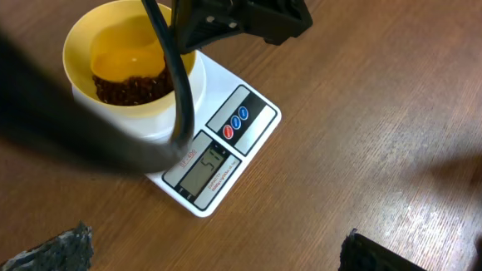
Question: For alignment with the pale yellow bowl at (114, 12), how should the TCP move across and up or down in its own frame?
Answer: Left: 0.106 m, up: 0.078 m

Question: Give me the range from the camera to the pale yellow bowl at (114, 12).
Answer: 0.267 m

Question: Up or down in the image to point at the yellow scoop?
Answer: Up

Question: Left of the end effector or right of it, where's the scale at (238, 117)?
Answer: Right

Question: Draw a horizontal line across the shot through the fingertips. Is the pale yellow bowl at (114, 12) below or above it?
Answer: Above

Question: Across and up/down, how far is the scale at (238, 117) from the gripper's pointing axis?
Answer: Right: 0.020 m, down: 0.028 m

